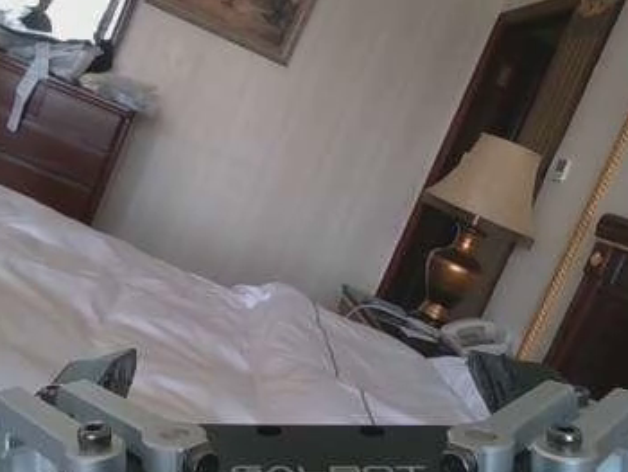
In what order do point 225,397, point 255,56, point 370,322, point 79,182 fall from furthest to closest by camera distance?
point 255,56, point 79,182, point 370,322, point 225,397

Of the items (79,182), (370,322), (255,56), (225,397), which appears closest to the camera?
(225,397)

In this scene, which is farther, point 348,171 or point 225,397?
point 348,171

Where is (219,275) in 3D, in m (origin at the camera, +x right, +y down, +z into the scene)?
(-0.521, 0.214, 3.861)

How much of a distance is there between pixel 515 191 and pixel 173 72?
6.424ft

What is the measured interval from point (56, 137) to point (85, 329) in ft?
7.340

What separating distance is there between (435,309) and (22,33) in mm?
2174

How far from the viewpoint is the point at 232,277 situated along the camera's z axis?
3.880 m

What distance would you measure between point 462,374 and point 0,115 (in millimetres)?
2352

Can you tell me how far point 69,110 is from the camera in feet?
10.176

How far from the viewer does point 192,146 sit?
3.718 meters

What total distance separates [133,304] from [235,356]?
0.718 feet

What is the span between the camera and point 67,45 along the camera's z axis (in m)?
3.117

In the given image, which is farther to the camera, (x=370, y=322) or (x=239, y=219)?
(x=239, y=219)

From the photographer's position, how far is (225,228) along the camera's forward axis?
383.4 centimetres

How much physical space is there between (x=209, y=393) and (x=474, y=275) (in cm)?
176.4

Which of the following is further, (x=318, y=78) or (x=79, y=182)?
(x=318, y=78)

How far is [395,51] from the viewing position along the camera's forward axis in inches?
150.02

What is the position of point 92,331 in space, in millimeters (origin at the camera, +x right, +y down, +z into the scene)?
(-361, 154, 1130)

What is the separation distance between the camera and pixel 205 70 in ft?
11.995

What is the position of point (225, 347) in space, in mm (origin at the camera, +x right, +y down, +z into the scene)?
(-168, 208, 1323)

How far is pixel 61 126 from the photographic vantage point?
3.110 metres

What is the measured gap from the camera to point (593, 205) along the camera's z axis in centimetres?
240.9
